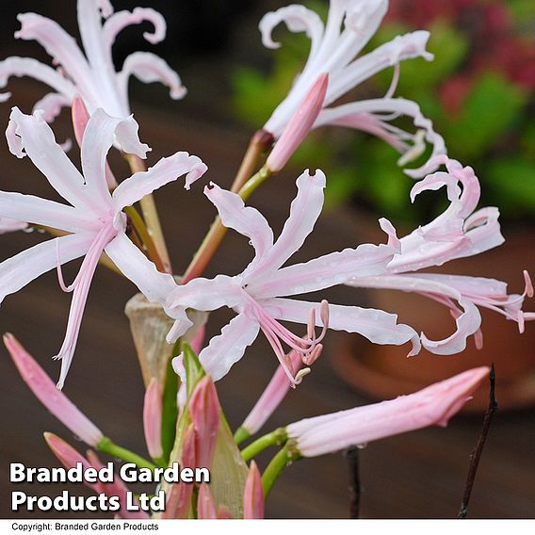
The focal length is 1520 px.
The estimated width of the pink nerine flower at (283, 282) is 2 inches.
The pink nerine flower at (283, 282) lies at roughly 14 inches from the camera.
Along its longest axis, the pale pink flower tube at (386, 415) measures 2 inches.
